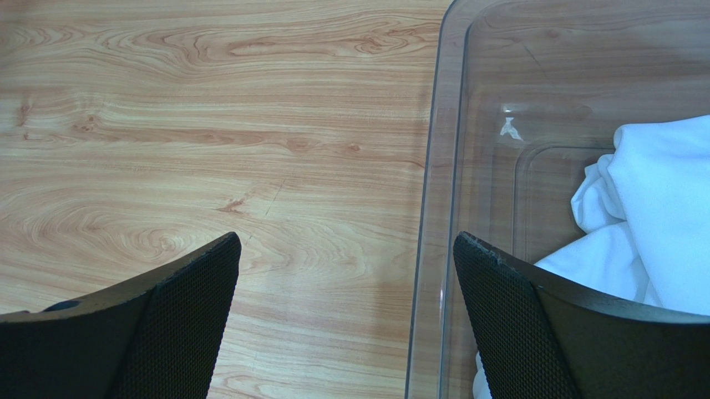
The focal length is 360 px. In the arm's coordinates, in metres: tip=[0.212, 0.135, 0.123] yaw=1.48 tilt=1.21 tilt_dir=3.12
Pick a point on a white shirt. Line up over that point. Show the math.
White shirt: at (658, 208)
Where the gripper would land: (382, 272)
Offset right in the image: about 0.158 m
Offset up in the image: about 0.023 m
Image right, in the arm's axes = (cos(yaw), sin(yaw)) = (cos(1.48), sin(1.48)) = (0.091, 0.996)
Image up, in the arm's axes = (-sin(yaw), cos(yaw)) = (-0.996, 0.091)
Move = offset right * image right + offset up * image up = 0.158 * (0.091, 0.996) + 0.023 * (-0.996, 0.091) = (-0.009, 0.159) m
Target = tip + move = (0.212, 0.135) + (-0.009, 0.159) = (0.203, 0.294) m
Length of the move = sqrt((-0.009)^2 + 0.159^2) = 0.159 m
Already lined up (within 0.02 m)? 0.159 >= 0.02, so no
